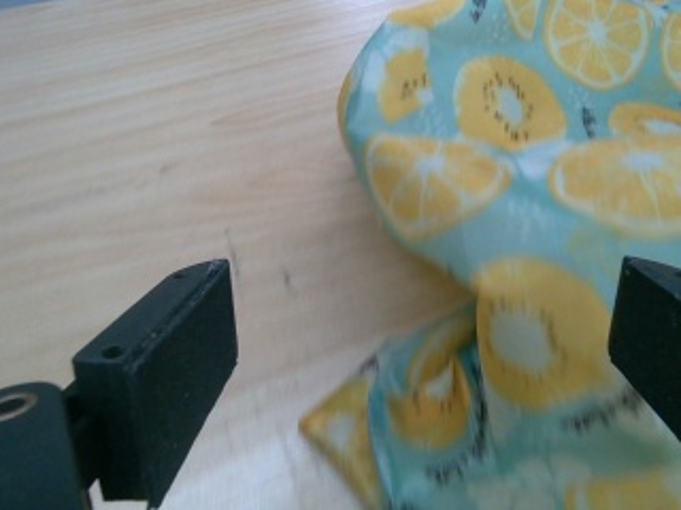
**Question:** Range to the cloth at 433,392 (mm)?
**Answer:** 163 mm

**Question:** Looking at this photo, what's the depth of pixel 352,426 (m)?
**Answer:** 0.167 m

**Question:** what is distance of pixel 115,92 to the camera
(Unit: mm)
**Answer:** 296 mm

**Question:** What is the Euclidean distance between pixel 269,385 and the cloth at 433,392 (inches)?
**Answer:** 2.6 in

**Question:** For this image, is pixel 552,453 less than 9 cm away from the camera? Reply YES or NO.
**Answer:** NO

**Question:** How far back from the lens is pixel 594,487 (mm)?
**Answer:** 137 mm

